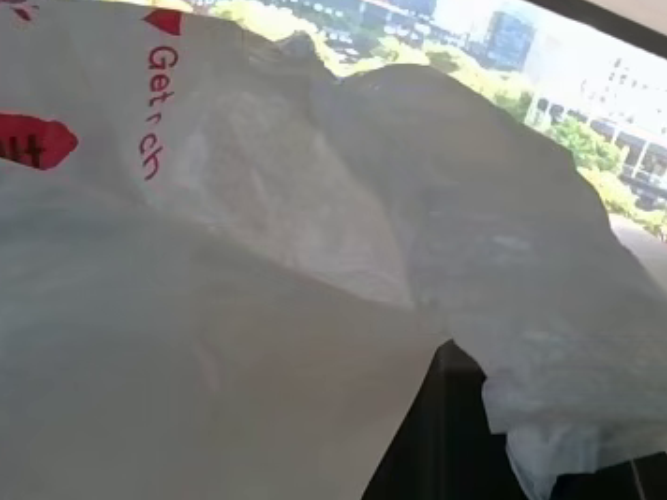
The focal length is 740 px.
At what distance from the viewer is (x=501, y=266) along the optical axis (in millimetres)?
81

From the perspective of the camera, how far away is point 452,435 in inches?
2.57

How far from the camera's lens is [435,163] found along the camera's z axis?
0.358 feet

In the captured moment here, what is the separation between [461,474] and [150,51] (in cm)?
14.7

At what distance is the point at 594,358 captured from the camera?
66 mm

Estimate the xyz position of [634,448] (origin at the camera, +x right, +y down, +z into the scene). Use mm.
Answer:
(27, 18, 63)

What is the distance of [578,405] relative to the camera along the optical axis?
0.210 feet

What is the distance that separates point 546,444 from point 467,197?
4.2 cm

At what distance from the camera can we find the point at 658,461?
6.4cm

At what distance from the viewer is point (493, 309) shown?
7.6 centimetres

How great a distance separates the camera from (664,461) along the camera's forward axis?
64 millimetres

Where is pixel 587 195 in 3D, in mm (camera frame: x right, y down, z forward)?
(33, -7, 94)

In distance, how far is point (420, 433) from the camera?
68mm

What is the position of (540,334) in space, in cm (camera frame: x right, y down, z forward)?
(2.0, 0.8, 7.0)
